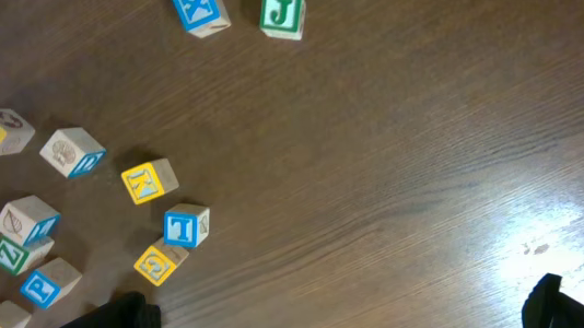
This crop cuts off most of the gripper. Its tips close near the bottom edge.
Prompt: Left or right of the claw is the wooden block at (27, 219)?
Options: left | right
Response: left

Prompt: Camera distance of the wooden block at (27, 219)?
Options: 18.5 cm | 32.0 cm | 6.2 cm | 10.7 cm
Response: 32.0 cm

